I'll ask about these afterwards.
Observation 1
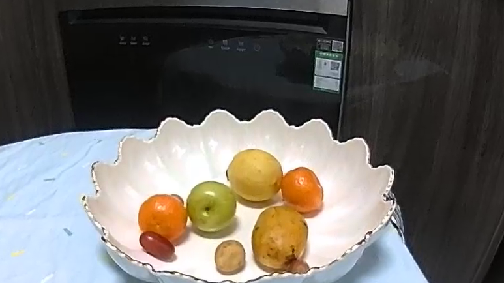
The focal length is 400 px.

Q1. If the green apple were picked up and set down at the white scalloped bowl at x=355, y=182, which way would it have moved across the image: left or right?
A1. right

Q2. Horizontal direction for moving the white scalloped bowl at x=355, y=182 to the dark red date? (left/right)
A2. left

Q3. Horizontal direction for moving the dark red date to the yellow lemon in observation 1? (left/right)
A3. right

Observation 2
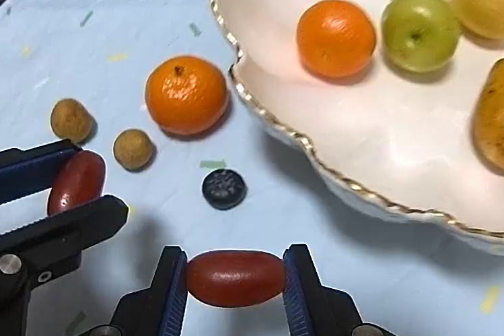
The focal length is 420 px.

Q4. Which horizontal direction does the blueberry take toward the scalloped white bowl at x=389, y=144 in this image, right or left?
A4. right

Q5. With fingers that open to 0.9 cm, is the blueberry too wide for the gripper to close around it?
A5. yes

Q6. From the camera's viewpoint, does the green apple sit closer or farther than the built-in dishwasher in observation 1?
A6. closer

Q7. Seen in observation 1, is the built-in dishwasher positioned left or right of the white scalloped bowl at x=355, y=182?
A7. left

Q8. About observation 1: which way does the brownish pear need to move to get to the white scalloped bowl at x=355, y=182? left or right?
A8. right

